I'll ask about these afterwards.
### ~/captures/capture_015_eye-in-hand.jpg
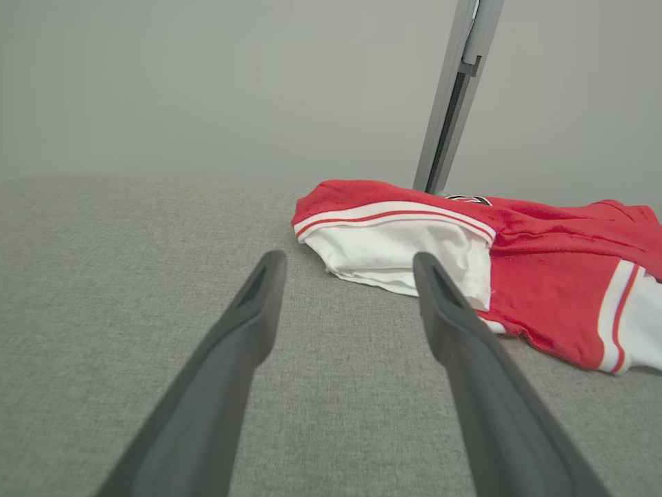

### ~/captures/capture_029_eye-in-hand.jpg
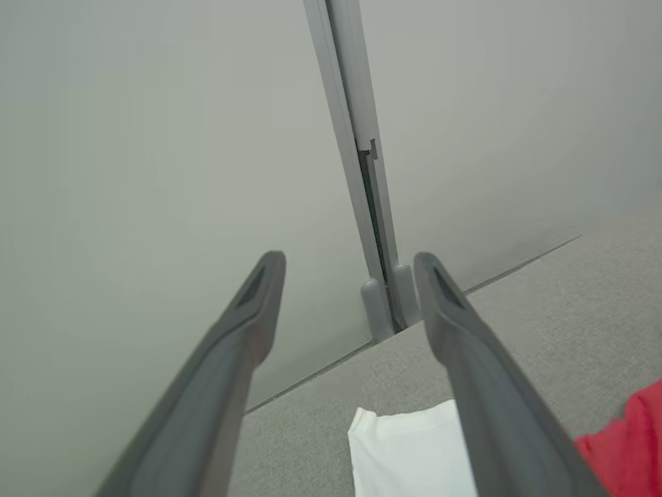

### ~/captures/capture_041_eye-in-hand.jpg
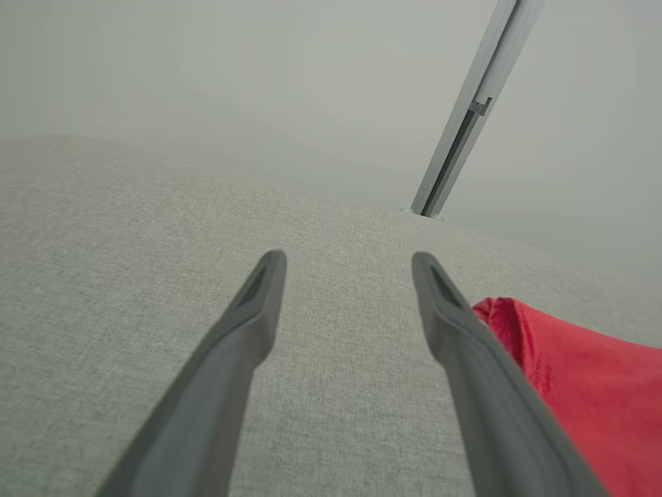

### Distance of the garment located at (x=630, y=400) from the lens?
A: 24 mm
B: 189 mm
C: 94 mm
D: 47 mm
B

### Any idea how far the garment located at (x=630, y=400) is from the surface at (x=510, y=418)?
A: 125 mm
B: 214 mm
B

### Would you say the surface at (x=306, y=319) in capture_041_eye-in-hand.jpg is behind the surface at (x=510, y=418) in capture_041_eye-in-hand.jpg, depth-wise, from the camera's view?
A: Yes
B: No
A

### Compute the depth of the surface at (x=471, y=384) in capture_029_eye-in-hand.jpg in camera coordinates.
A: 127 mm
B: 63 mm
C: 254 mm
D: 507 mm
B

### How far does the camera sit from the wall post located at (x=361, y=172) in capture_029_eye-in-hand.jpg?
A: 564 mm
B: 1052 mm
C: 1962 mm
A

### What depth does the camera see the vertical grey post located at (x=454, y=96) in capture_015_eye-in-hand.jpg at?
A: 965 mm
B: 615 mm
B

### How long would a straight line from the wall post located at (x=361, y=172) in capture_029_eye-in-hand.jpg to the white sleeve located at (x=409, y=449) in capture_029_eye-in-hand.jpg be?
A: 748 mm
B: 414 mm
B

